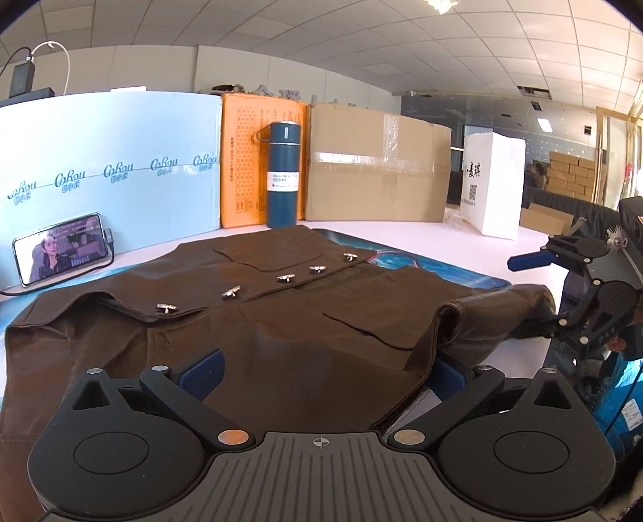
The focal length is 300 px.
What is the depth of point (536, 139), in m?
3.92
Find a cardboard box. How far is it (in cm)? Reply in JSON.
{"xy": [378, 165], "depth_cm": 70.3}
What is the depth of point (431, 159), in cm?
74.2
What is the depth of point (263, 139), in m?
0.59
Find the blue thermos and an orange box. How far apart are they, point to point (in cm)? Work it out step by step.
Blue thermos: pixel (283, 173), depth ≈ 57.9 cm
Orange box: pixel (245, 161), depth ≈ 58.8 cm
Difference across the image ≈ 9.1 cm
Depth difference = 58.8 − 57.9 = 0.9 cm
Straight-line distance = √(difference across the image² + depth difference²) = √(9.1² + 0.9²) = 9.1 cm
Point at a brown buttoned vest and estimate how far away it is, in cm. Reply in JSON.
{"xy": [281, 321], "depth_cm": 24.8}
